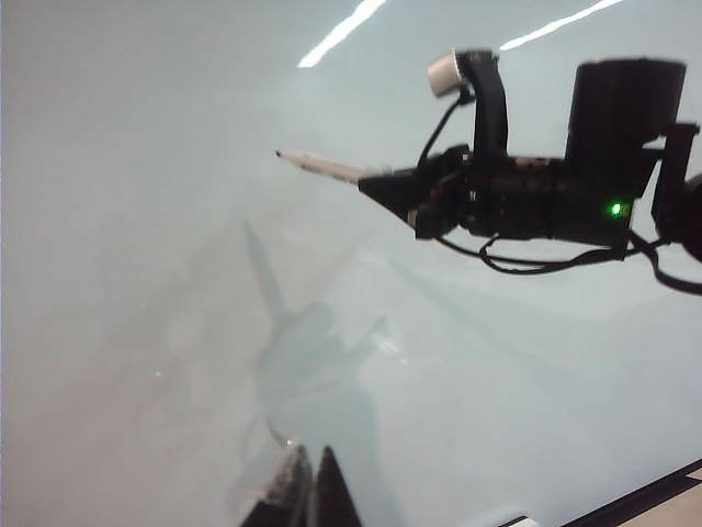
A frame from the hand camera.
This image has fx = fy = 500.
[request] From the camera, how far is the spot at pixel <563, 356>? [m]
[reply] 0.718
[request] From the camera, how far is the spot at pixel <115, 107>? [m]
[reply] 0.483
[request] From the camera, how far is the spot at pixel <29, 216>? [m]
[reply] 0.465
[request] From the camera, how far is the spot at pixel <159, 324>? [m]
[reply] 0.516
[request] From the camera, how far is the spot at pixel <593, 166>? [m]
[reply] 0.318
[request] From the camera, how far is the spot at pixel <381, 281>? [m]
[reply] 0.601
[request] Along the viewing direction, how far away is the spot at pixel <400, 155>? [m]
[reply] 0.594
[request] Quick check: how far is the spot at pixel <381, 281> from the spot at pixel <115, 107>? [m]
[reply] 0.334
